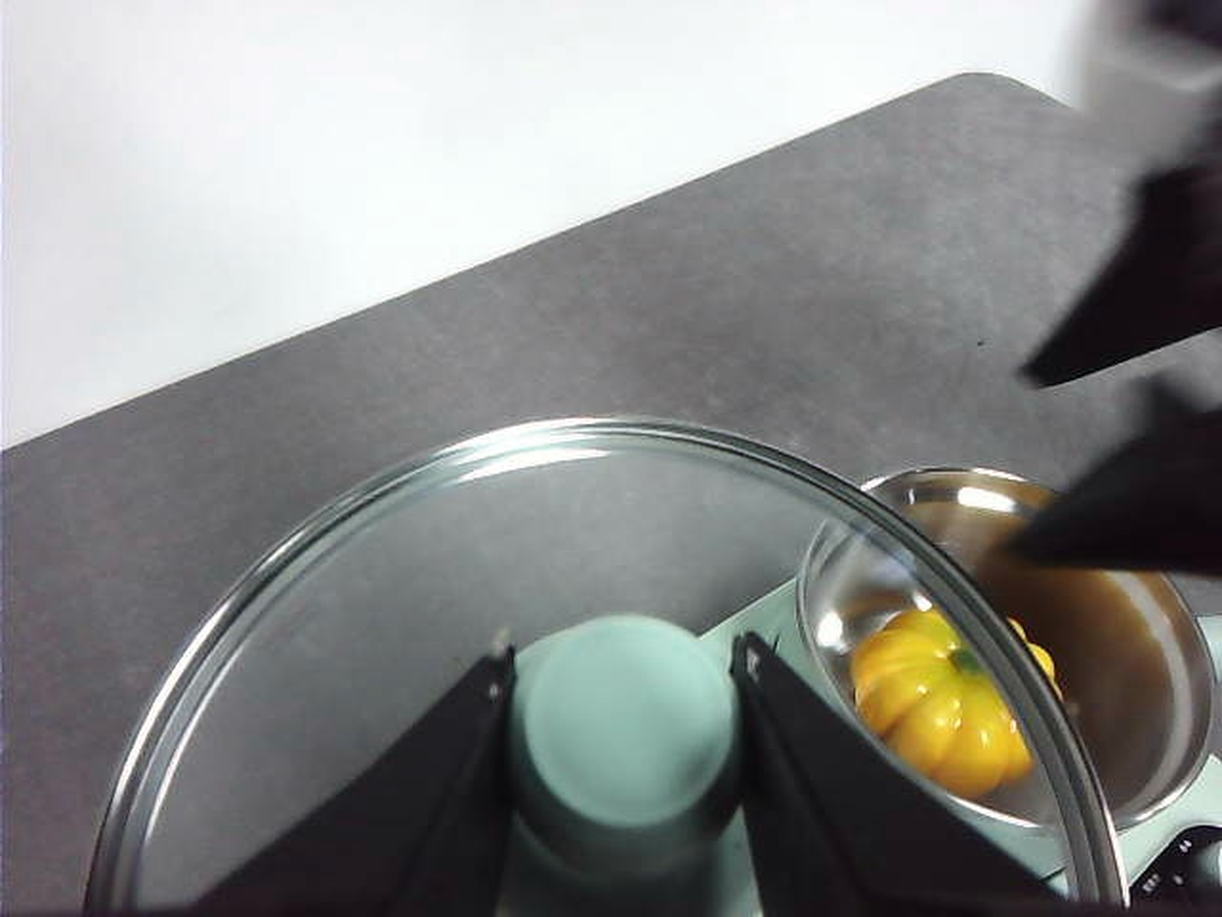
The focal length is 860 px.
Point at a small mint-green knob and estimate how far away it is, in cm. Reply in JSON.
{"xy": [625, 705], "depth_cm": 10.5}
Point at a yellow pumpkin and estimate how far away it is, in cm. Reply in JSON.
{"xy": [923, 688], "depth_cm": 34.7}
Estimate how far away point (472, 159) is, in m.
0.629
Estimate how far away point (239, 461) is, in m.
0.554
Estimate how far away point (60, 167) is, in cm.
46.7
